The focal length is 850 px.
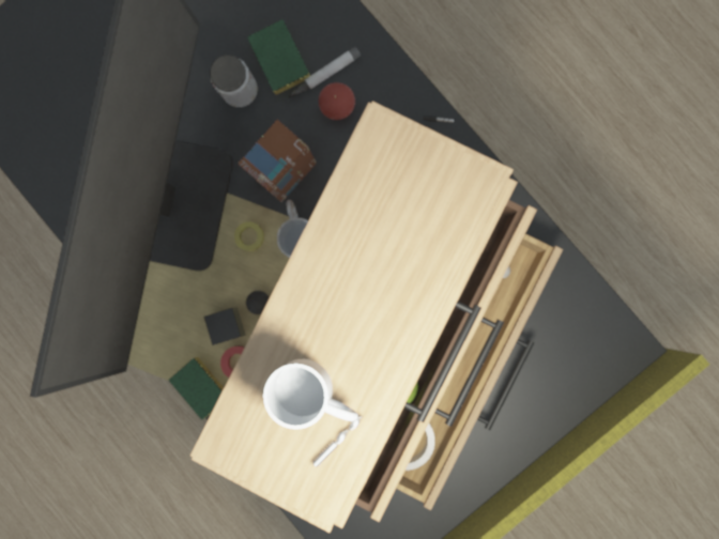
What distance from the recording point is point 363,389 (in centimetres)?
101.5

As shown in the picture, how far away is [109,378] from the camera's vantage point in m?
2.330

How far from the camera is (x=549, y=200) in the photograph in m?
2.305

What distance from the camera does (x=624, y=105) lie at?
2.307m

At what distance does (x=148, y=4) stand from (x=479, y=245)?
1.807ft

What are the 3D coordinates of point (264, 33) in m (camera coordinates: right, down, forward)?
(-0.165, -0.411, 1.478)

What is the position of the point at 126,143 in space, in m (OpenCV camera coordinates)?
(-0.321, -0.173, 1.165)

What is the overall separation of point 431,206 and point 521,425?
0.598 m

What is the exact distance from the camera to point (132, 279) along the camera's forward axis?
1.316 meters

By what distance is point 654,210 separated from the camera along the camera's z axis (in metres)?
2.295

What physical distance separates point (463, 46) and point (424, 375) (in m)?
1.340

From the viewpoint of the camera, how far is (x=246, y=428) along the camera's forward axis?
1018 mm

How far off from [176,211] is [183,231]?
38 millimetres

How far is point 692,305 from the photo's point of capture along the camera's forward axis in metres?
2.284

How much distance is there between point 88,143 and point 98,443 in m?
1.488

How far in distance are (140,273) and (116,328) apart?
11.0cm

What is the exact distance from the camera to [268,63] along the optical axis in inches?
58.13

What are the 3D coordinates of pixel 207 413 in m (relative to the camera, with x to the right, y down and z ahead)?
(-0.262, 0.247, 1.454)
